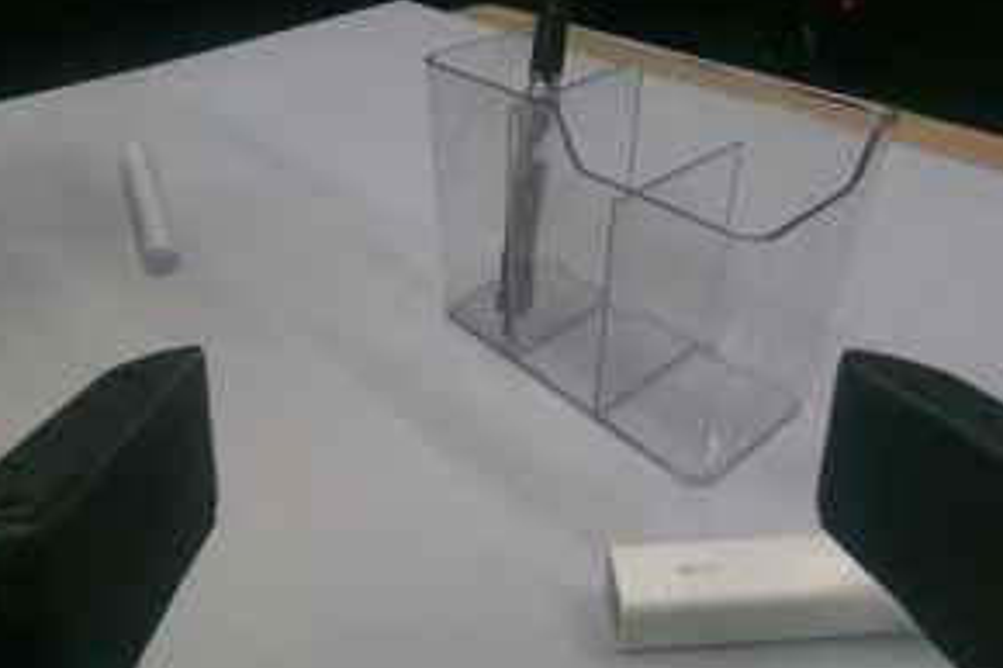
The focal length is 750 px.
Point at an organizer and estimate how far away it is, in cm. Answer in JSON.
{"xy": [648, 282], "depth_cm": 20.2}
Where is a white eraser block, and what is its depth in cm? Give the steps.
Pixel: (762, 586)
Opposite edges: (759, 541), (765, 638)
Span in pixels = √((765 - 759)² + (638 - 541)²) = 97 px
Actual span ≈ 2.3 cm
Depth = focal length × actual span / span in pixels = 750 × 2.3 / 97 = 17.8 cm
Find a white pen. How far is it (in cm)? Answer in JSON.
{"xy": [143, 188], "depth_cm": 38.9}
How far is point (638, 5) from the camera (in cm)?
159.9
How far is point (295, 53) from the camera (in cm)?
59.2
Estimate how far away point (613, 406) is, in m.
0.239
